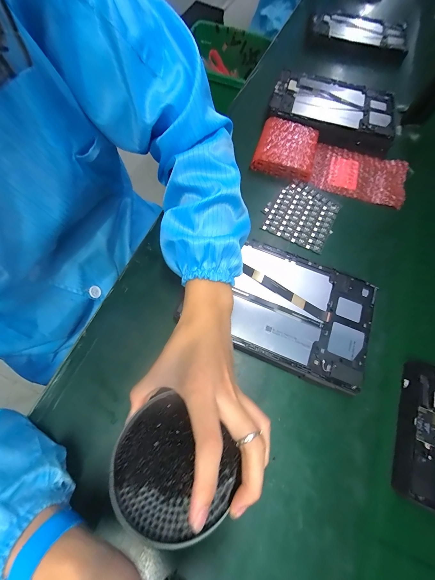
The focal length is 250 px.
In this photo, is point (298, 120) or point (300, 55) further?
point (300, 55)

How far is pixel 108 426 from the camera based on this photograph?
0.298m

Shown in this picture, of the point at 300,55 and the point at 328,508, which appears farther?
the point at 300,55

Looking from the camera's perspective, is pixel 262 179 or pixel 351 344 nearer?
pixel 351 344

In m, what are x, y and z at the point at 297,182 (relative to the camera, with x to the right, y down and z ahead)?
(0.147, -0.196, 0.449)

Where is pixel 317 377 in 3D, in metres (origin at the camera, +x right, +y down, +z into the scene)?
(0.121, 0.105, 0.298)

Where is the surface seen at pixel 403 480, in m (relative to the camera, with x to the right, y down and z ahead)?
(0.207, 0.212, 0.274)

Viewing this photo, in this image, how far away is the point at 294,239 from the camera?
0.401 m

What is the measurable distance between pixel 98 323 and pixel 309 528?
335mm

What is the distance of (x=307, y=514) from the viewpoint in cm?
26.0

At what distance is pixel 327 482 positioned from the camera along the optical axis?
0.888ft

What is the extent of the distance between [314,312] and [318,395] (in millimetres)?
104

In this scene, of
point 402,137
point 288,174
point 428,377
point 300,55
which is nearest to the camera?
point 428,377

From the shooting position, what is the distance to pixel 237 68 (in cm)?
118.3

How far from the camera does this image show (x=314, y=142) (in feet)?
1.556

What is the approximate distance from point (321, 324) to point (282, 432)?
0.140 meters

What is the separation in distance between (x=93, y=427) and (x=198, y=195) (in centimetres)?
30.0

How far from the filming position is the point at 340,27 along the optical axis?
2.555 feet

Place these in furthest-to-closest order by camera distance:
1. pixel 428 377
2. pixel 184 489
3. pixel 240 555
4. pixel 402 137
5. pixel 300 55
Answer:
pixel 300 55 > pixel 402 137 > pixel 428 377 > pixel 240 555 > pixel 184 489

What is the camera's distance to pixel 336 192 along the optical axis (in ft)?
1.481

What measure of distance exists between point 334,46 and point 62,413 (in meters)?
1.145

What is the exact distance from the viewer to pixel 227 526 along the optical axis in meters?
0.258

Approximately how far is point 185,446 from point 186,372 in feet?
0.245
